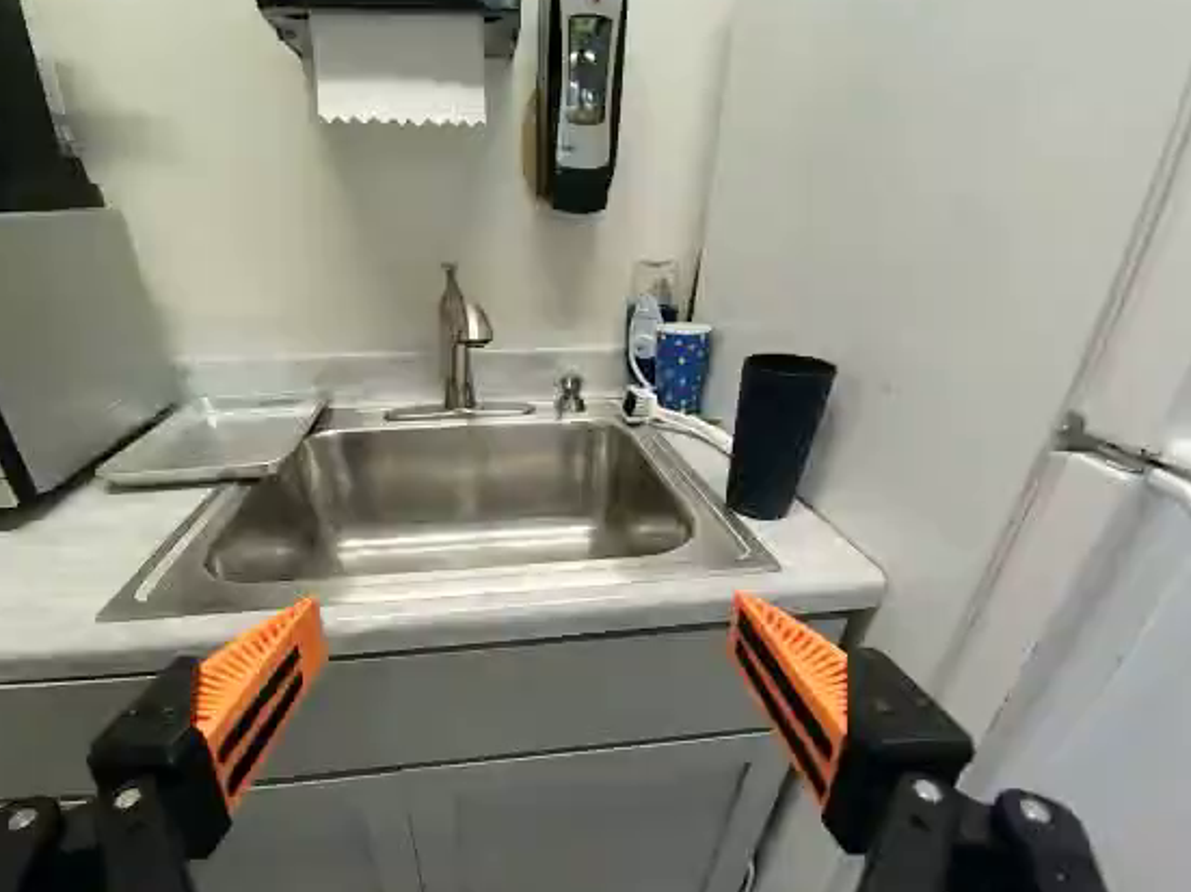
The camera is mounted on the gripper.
Of the counter and the steel sink, which has the smaller depth?
Answer: the counter
the depth at the smaller blue patterned cup @ (681, 359)? Roughly is fine.
Answer: 83 centimetres
How far apart, point to point, are the microwave and the soap dispenser @ (582, 85)? Roughly is fine.
Answer: 76 centimetres
